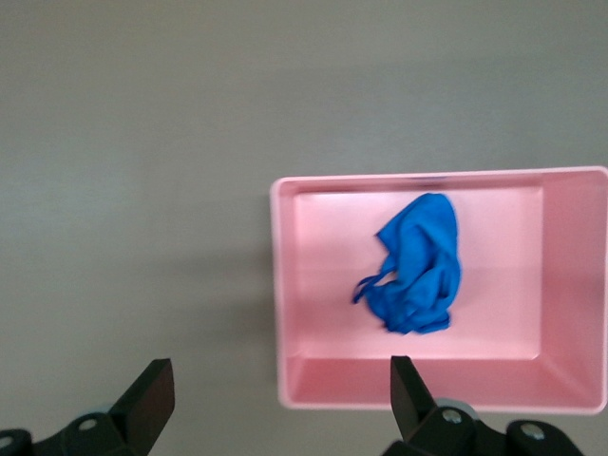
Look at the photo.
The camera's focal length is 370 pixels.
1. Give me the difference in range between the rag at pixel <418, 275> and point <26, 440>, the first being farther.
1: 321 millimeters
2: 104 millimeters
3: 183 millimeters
1
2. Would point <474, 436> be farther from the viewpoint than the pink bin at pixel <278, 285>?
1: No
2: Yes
1
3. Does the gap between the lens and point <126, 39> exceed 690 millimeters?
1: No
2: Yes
1
